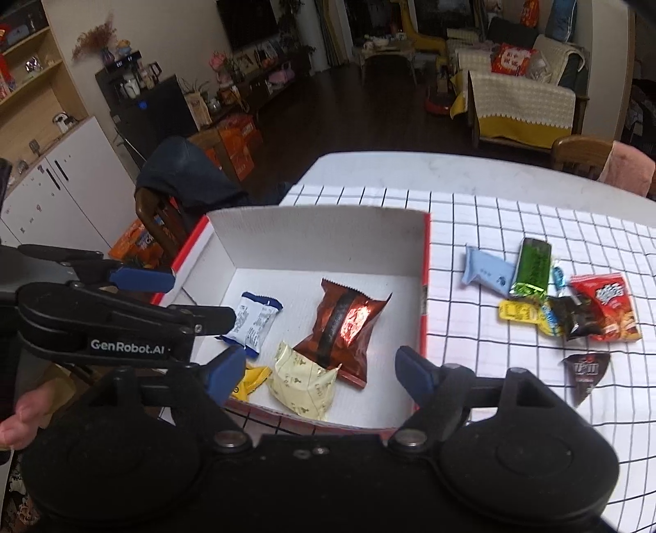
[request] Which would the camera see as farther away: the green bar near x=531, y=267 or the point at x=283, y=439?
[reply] the green bar near x=531, y=267
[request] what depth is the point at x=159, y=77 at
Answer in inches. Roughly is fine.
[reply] 64 in
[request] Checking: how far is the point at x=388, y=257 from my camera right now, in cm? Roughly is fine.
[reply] 36 cm
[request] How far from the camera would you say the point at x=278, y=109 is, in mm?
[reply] 2870 mm
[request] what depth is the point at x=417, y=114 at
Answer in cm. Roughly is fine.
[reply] 219 cm
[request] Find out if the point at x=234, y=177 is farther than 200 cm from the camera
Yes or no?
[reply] no
